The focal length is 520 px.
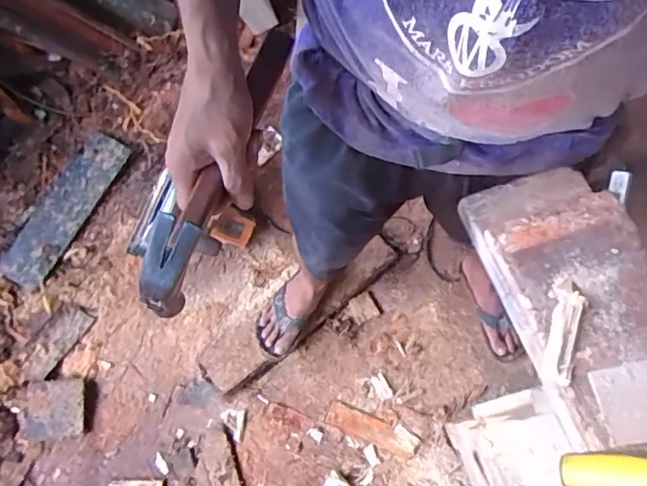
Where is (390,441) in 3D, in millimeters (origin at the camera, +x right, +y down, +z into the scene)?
(146, 432, 1124)

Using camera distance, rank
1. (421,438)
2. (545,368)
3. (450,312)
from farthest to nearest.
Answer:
(450,312), (421,438), (545,368)

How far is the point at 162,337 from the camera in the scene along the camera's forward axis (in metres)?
1.227

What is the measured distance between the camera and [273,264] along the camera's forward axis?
1.273 metres

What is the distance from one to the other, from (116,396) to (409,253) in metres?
0.770

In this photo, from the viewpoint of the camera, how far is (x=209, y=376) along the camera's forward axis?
3.840 feet

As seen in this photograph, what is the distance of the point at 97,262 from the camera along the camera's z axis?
1.242 meters

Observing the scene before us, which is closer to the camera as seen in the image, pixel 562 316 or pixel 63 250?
pixel 562 316

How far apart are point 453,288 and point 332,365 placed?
34.5 centimetres

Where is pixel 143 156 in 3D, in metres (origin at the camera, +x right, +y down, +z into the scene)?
(-0.451, -0.217, 1.296)

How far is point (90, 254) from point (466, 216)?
40.16 inches

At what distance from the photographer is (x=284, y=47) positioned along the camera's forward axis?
4.658ft

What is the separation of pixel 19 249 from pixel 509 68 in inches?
49.28

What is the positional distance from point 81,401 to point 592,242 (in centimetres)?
110.6

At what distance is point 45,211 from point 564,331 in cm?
120.7

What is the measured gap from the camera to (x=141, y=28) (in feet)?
4.325

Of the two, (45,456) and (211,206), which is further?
(45,456)

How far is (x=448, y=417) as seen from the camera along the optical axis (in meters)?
1.138

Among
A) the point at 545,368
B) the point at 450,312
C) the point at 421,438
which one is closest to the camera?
the point at 545,368

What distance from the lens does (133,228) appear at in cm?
126.0

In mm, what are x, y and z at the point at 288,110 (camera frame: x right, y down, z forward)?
(-38, -143, 557)

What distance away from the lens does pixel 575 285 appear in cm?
42.5

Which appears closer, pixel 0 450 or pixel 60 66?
pixel 0 450
